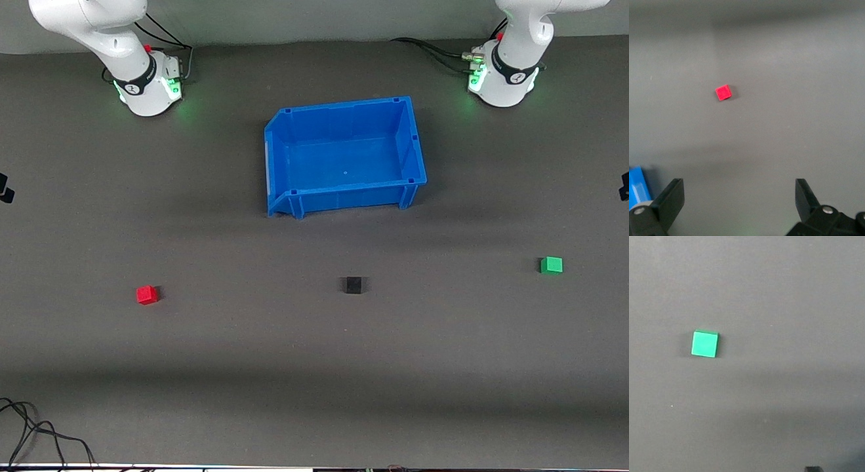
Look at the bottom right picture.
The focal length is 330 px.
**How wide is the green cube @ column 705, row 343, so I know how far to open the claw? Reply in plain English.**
Around 39 millimetres, I'd say.

